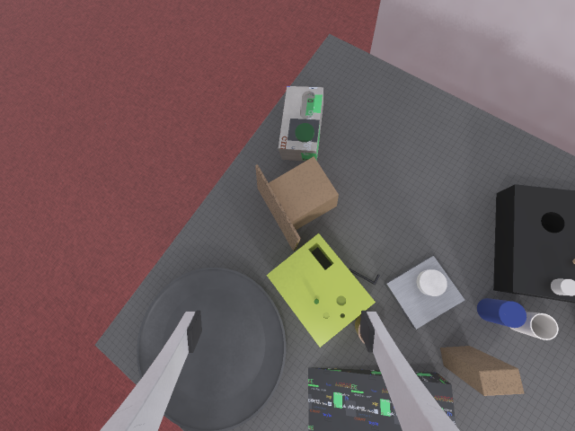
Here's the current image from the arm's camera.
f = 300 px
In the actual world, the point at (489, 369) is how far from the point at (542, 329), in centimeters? 15 cm.
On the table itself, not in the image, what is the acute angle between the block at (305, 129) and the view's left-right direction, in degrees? 83°.
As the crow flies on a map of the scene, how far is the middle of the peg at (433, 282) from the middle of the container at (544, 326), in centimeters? 15 cm.
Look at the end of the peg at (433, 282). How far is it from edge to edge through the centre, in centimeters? 4 cm.
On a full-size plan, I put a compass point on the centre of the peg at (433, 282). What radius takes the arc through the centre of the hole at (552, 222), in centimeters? 20 cm.
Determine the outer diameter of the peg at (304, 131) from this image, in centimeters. 3 cm.
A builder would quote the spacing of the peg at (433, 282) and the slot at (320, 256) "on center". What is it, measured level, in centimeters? 18 cm.
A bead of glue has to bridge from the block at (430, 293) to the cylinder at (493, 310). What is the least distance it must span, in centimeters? 3 cm.
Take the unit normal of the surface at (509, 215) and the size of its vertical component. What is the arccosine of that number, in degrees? 89°.
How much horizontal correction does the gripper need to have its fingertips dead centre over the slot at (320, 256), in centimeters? 6 cm.
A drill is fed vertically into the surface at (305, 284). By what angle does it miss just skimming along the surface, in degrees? 90°.
